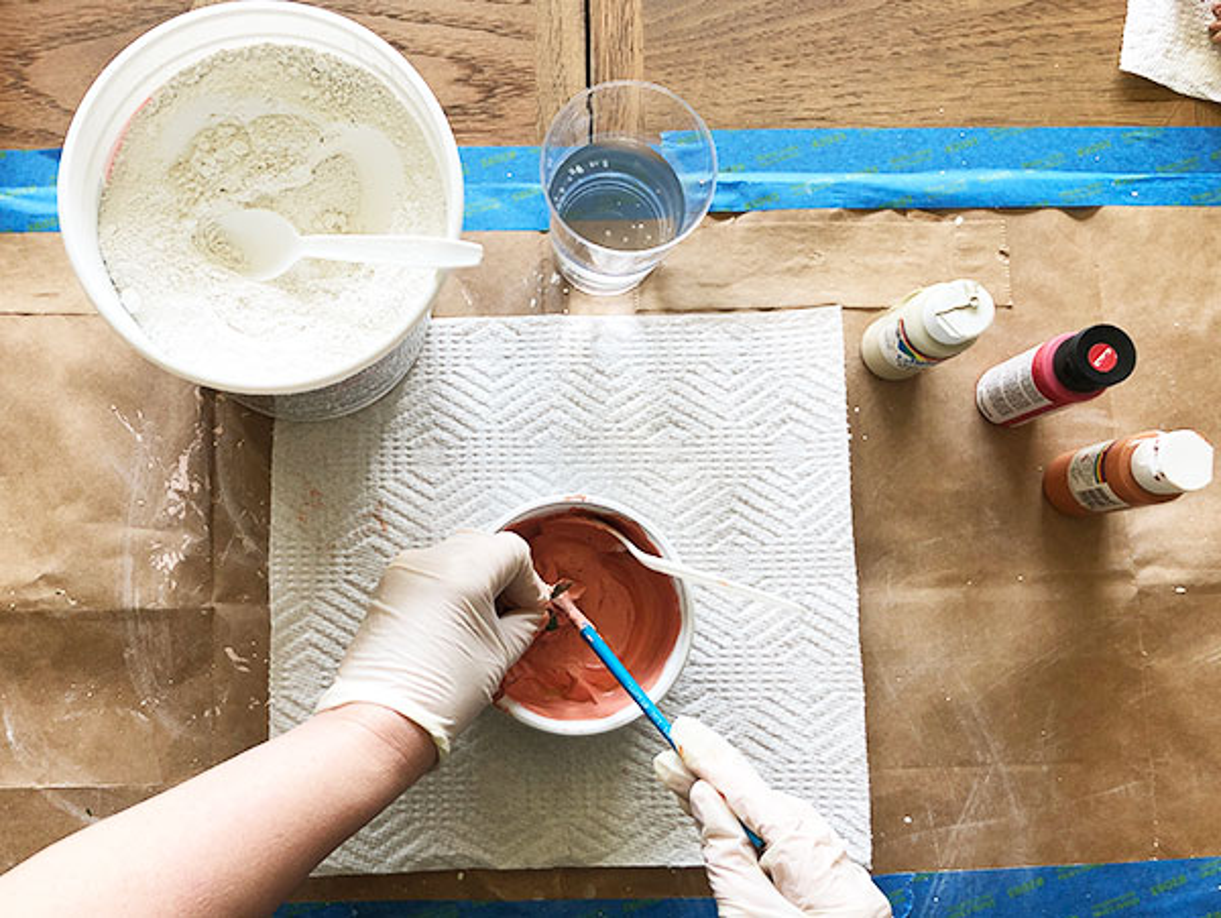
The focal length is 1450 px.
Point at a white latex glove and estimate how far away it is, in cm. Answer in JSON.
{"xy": [444, 632], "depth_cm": 60.9}
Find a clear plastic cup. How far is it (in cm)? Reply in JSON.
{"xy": [623, 182], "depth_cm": 68.2}
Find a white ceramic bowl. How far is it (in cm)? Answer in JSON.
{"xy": [678, 644], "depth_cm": 63.3}
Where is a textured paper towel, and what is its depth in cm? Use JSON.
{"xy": [642, 452], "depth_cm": 68.1}
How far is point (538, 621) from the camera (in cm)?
64.1
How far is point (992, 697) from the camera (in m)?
0.69
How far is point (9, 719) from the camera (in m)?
0.66
